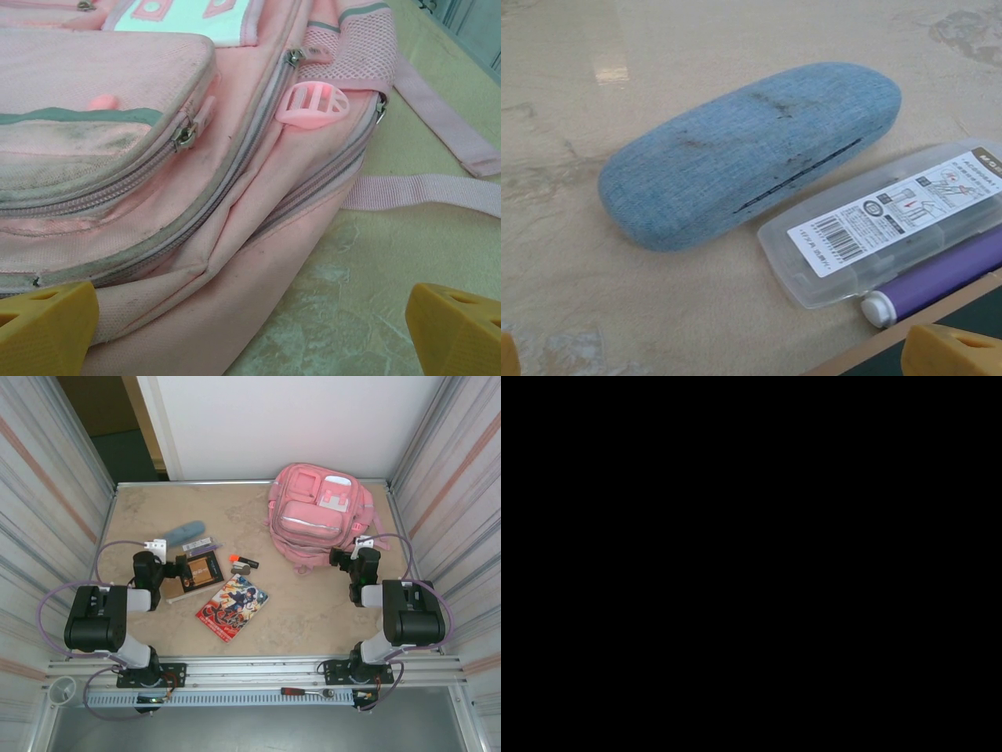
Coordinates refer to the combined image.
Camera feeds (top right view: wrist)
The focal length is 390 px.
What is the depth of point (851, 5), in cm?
31.1
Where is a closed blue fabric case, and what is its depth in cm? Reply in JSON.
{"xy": [752, 150], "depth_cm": 16.3}
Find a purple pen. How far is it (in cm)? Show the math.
Position in the image: (951, 270)
Edge pixels: (940, 255), (958, 289)
Span in the image = √((958 - 940)² + (289 - 255)²) = 38 px
True span ≈ 1.4 cm
Distance from the camera = focal length · true span / span in the image = 390 · 1.4 / 38 = 14.4 cm
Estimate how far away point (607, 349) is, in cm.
15.2
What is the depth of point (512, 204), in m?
0.199
